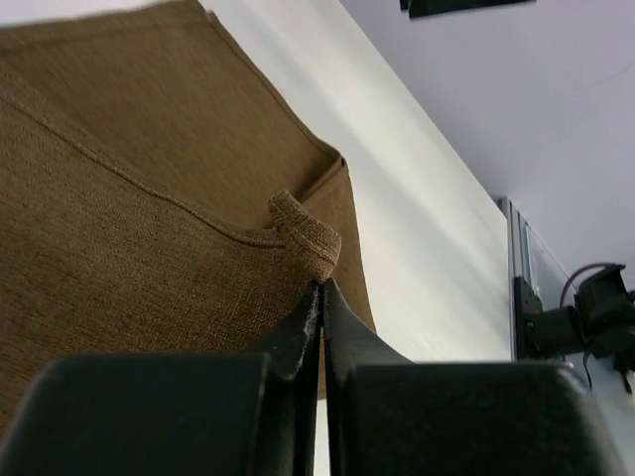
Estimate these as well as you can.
In terms of distance from the camera, by what margin does the surface at <590, 213> exceed the surface at <416, 236>? Tell me briefly. -> 0.282 metres more distance.
Is the surface at <69, 24> more remote from the camera than the surface at <290, 85>? Return a boolean. -> False
i need the depth for the surface at <56, 117>
Tell me briefly. -> Approximately 0.208 metres.
i need the depth for the surface at <86, 168>
Tell me briefly. -> I'd say 0.208 metres.
